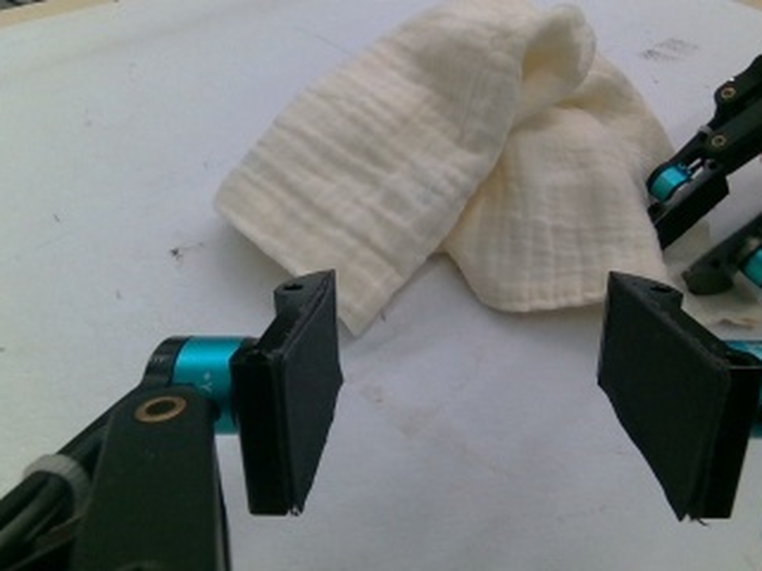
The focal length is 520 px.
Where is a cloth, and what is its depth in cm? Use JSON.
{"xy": [472, 148], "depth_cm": 19.0}
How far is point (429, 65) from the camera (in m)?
0.194
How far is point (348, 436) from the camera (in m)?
0.162
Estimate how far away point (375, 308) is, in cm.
18.7
